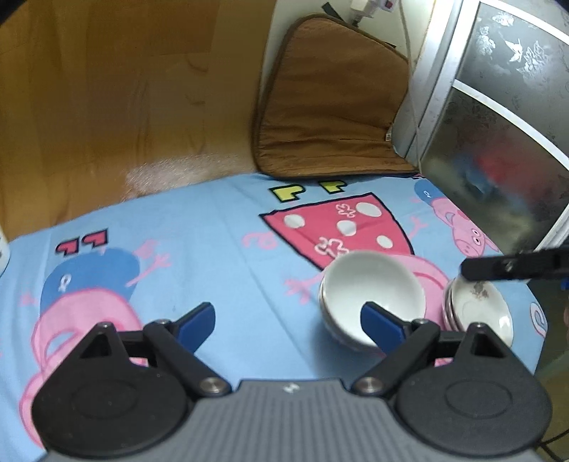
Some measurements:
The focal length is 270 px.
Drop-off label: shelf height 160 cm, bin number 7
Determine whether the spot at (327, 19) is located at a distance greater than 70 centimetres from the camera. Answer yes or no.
no

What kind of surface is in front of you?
A tabletop with a colourful printed cover

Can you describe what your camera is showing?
My black gripper is over a blue and pink cartoon-patterned surface with two white rounded objects on it, and part of another dark device shows at the right edge.

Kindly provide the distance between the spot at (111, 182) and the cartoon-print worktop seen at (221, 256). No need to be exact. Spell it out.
twenty-two centimetres

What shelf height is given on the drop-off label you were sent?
160 cm

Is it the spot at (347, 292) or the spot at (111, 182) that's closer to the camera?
the spot at (347, 292)

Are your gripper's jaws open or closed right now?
Open

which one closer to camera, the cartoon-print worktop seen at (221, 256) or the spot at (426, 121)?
the cartoon-print worktop seen at (221, 256)

